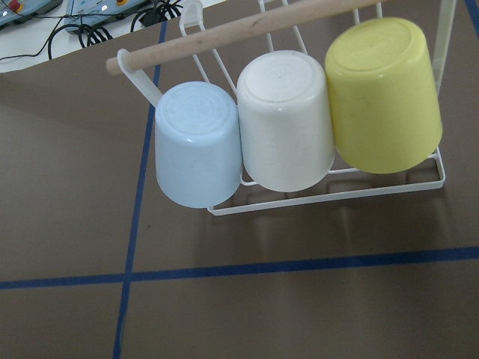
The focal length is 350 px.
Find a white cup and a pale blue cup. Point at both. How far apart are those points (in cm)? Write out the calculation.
White cup: at (283, 104), depth ≈ 20.8 cm
Pale blue cup: at (197, 127), depth ≈ 22.8 cm
Offset across the image ≈ 5.5 cm
Depth offset = 22.8 - 20.8 = 2.0 cm
Total distance = √(offset across the image² + depth offset²) = √(5.5² + 2.0²) = 5.9 cm
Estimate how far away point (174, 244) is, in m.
0.38
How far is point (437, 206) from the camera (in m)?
0.30
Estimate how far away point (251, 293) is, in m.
0.33
